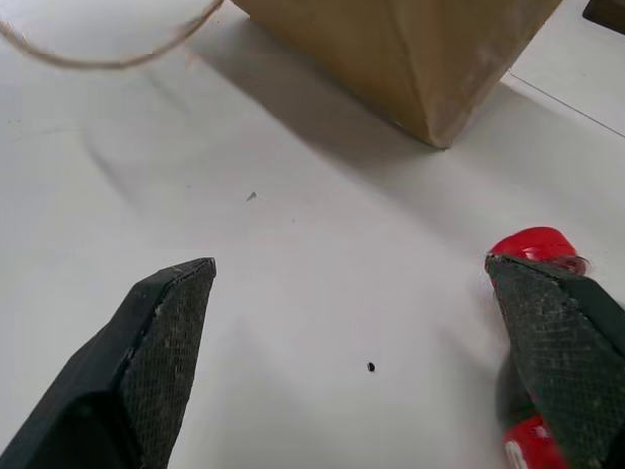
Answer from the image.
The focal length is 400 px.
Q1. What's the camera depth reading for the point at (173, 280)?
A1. I'd say 8.0 cm.

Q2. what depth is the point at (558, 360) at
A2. It's about 7.4 cm away.

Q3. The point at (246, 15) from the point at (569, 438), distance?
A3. Somewhere around 32.6 cm.

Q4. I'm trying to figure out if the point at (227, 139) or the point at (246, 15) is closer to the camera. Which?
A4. Closer: the point at (227, 139)

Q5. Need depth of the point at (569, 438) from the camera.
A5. Around 7.0 cm.

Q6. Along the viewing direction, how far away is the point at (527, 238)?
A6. Looks like 15.3 cm.

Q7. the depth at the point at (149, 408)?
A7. 6.5 cm from the camera.

